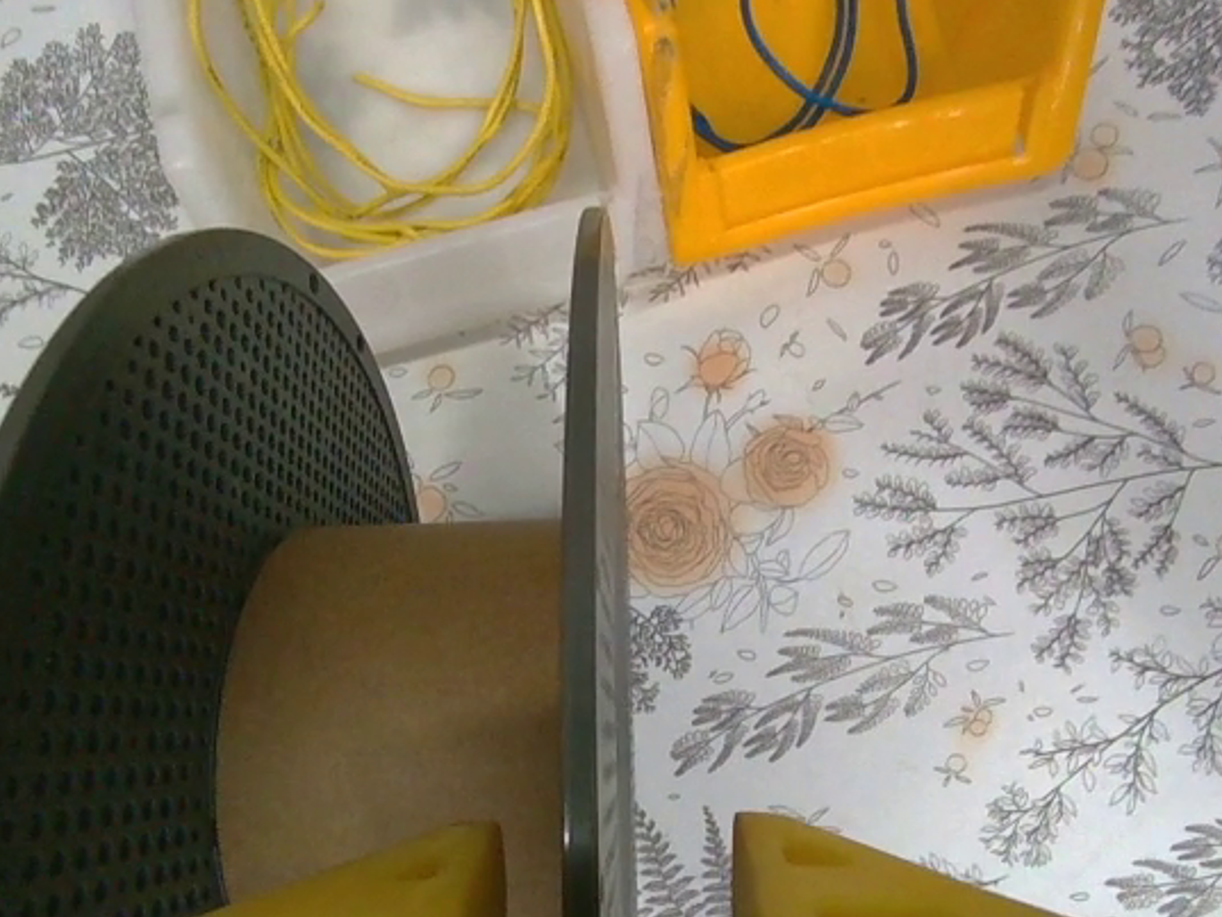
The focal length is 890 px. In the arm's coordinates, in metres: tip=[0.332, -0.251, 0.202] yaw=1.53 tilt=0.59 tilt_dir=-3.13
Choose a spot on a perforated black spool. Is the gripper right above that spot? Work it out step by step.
Perforated black spool: at (205, 415)
Spot straight below the gripper: (611, 860)
Gap right in the picture ≈ -0.063 m
Gap up in the picture ≈ 0.059 m
Picture right, in the arm's axes = (cos(yaw), sin(yaw)) = (cos(1.53), sin(1.53)) = (0.041, 0.999)
Picture up, in the arm's axes = (-sin(yaw), cos(yaw)) = (-0.999, 0.041)
Move = gap right · picture right + gap up · picture up = -0.063 · (0.041, 0.999) + 0.059 · (-0.999, 0.041) = (-0.062, -0.061) m
New position = tip + move = (0.332, -0.251) + (-0.062, -0.061) = (0.270, -0.312) m
Distance to move = √((-0.062)² + (-0.061)²) = 0.087 m
Lined up (within 0.02 m)? 0.087 ≥ 0.02, so no
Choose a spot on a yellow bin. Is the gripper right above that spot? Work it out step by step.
Yellow bin: at (1004, 55)
Spot straight below the gripper: (611, 860)
Gap right in the picture ≈ 0.114 m
Gap up in the picture ≈ 0.195 m
Picture right, in the arm's axes = (cos(yaw), sin(yaw)) = (cos(1.53), sin(1.53)) = (0.041, 0.999)
Picture up, in the arm's axes = (-sin(yaw), cos(yaw)) = (-0.999, 0.041)
Move = gap right · picture right + gap up · picture up = 0.114 · (0.041, 0.999) + 0.195 · (-0.999, 0.041) = (-0.190, 0.122) m
New position = tip + move = (0.332, -0.251) + (-0.190, 0.122) = (0.142, -0.129) m
Distance to move = √((-0.190)² + 0.122²) = 0.226 m
Lined up (within 0.02 m)? 0.226 ≥ 0.02, so no
